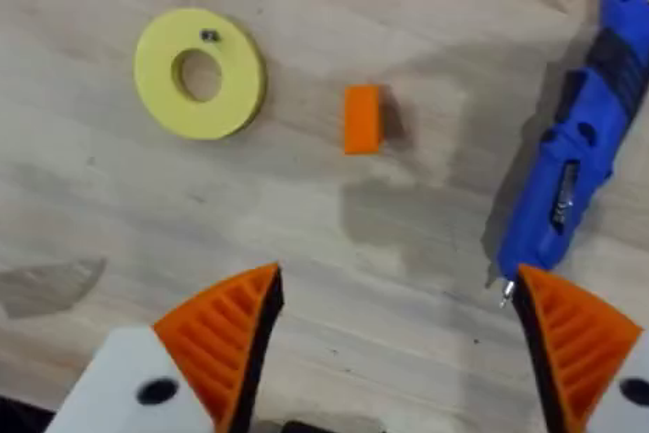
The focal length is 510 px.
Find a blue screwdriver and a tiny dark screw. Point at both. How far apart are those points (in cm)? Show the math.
Blue screwdriver: pixel (578, 140), depth ≈ 34.1 cm
Tiny dark screw: pixel (208, 37), depth ≈ 34.3 cm
Gap in the image plane ≈ 25.7 cm
Depth gap = 34.3 - 34.1 = 0.2 cm
Distance = √(gap in the image plane² + depth gap²) = √(25.7² + 0.2²) = 25.7 cm
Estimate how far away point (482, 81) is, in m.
0.371
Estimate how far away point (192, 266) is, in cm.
42.2
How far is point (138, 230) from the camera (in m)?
0.414
